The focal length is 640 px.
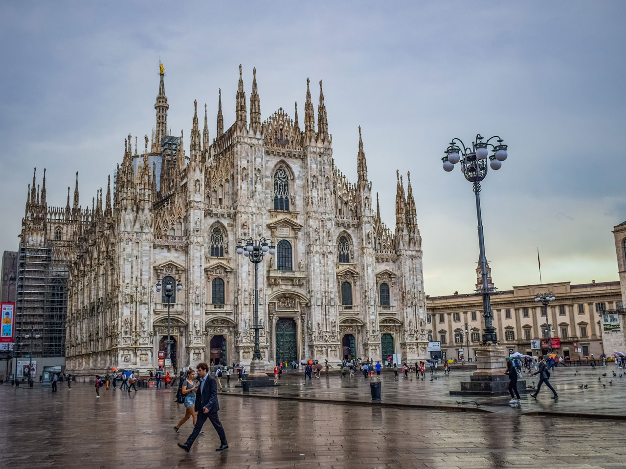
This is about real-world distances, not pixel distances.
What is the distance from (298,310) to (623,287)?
111 ft

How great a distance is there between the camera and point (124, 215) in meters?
49.0

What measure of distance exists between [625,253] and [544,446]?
60.7 metres

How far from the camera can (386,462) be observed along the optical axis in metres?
9.27

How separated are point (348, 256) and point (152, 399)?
31.8m

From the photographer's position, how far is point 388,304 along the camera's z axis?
59.7 metres

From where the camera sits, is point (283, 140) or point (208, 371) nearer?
point (208, 371)

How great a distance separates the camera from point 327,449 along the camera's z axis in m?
10.7

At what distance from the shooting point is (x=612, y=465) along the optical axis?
336 inches

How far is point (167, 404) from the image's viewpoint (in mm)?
24525

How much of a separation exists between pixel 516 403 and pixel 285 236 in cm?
3979

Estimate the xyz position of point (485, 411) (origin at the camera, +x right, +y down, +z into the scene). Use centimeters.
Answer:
(429, 438, 1583)

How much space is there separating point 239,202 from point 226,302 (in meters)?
8.31

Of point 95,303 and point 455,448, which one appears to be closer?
point 455,448

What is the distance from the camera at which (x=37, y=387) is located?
170ft

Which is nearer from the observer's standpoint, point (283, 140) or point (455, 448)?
point (455, 448)

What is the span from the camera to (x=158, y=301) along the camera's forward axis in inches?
1959

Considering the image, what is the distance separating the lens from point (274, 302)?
178ft

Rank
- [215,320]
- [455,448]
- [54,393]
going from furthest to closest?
[215,320] > [54,393] > [455,448]

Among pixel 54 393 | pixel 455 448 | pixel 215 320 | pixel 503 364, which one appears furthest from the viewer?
pixel 215 320

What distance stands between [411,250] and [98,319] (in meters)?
29.6

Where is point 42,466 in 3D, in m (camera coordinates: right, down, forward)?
(-4.15, 3.57, 9.77)

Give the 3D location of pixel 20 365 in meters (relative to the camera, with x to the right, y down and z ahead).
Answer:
(-31.84, 14.31, 69.38)
